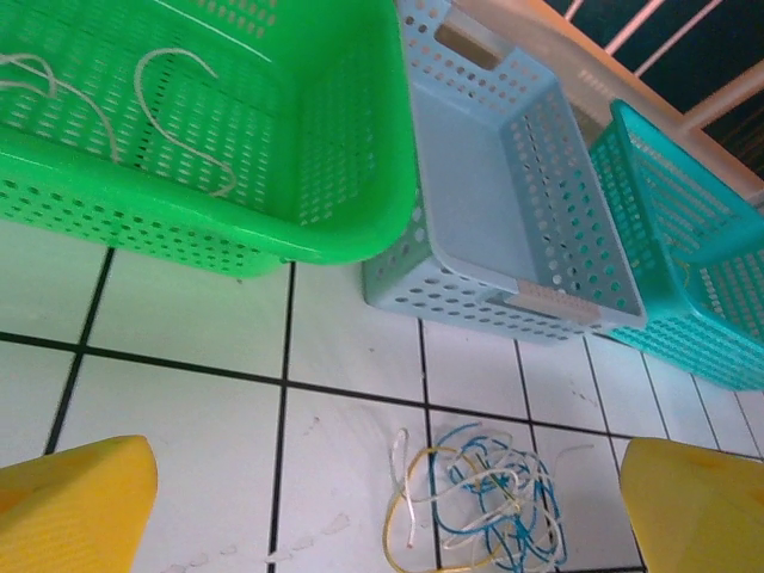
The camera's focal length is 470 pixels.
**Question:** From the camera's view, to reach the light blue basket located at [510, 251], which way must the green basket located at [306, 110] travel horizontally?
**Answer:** right

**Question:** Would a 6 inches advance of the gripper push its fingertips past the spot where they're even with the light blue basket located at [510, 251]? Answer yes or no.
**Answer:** no

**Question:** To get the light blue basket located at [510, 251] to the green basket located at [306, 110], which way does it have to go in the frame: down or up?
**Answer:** up

